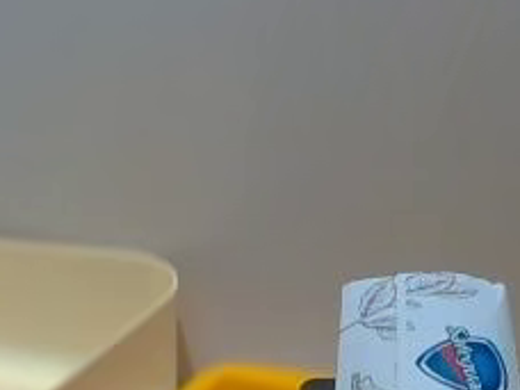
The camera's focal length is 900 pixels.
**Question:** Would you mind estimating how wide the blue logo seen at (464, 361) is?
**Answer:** 1.4 cm

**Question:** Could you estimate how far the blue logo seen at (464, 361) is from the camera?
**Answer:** 15.9 cm

